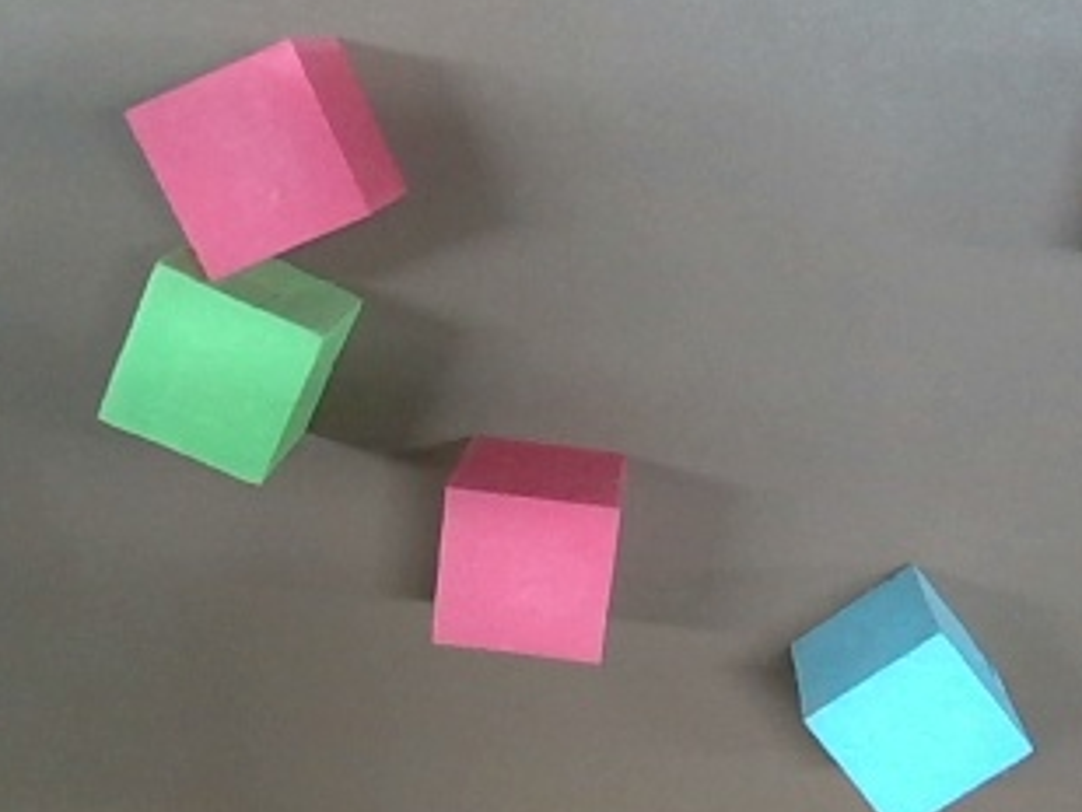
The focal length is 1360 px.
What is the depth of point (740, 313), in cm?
49.5
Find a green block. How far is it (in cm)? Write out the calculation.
Location: (225, 358)
Endpoints: (137, 318), (321, 394)
Size in the image = sqrt((321 - 137)^2 + (394 - 318)^2) = 199 px
Real size ≈ 6.5 cm
Distance from the camera = focal length * real size / size in the image = 1360 * 6.5 / 199 = 44.4 cm
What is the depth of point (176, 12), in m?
0.47
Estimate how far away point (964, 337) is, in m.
0.49
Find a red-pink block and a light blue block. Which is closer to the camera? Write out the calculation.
Red-pink block: pixel (264, 148), depth ≈ 42.8 cm
Light blue block: pixel (901, 698), depth ≈ 47.1 cm
Comparison: 42.8 < 47.1
Closer: red-pink block
